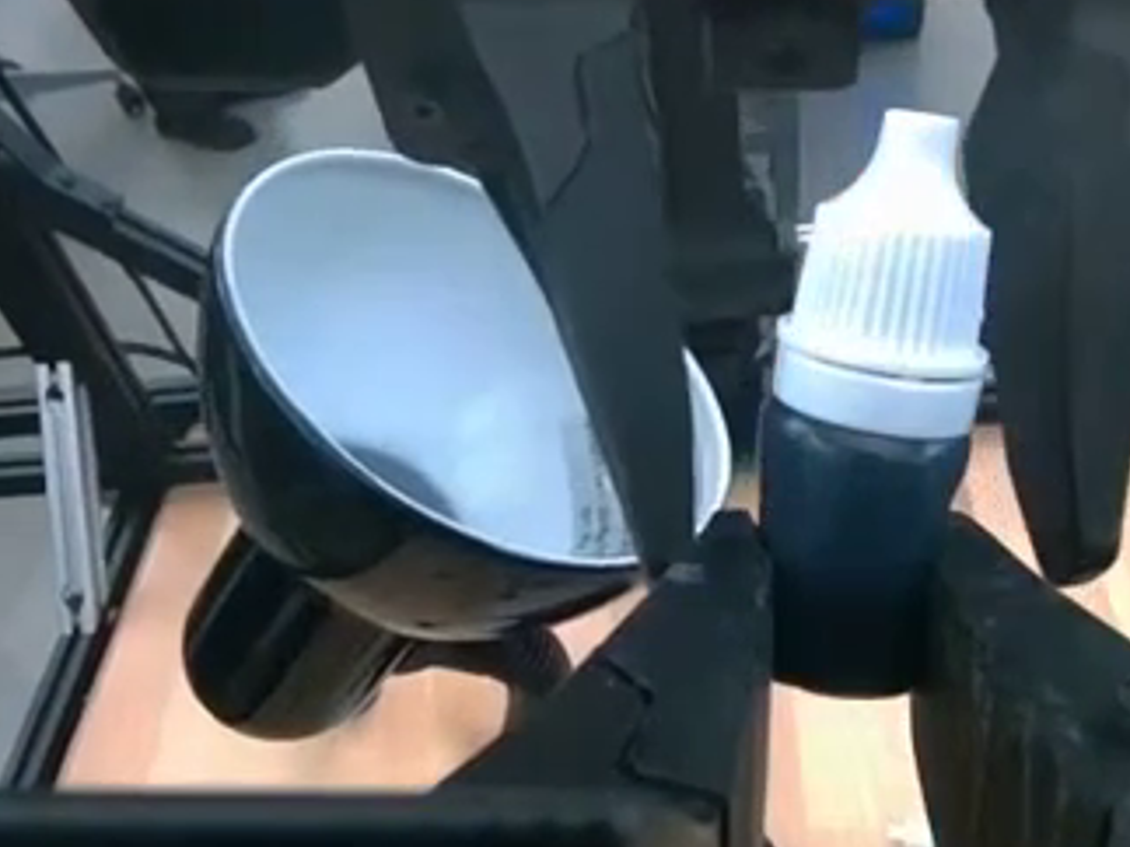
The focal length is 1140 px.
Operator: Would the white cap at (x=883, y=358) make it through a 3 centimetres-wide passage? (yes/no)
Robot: Yes.
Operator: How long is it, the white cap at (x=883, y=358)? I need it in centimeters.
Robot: Approx. 2.8 centimetres.
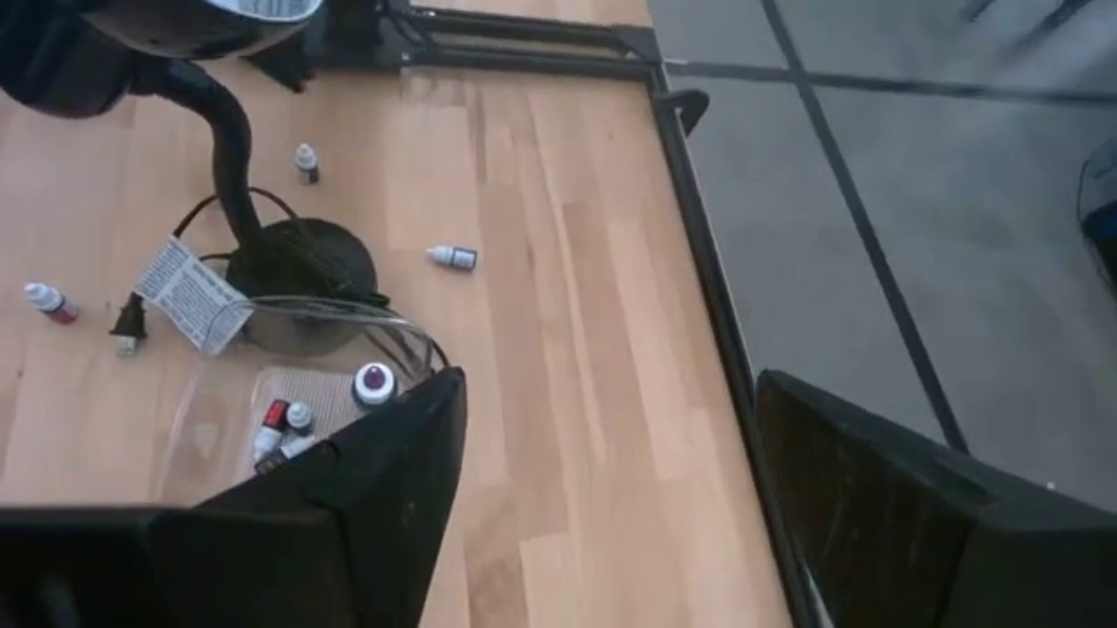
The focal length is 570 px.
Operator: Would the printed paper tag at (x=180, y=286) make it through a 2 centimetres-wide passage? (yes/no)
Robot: No.
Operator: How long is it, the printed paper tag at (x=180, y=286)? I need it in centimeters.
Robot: Approx. 8.9 centimetres.
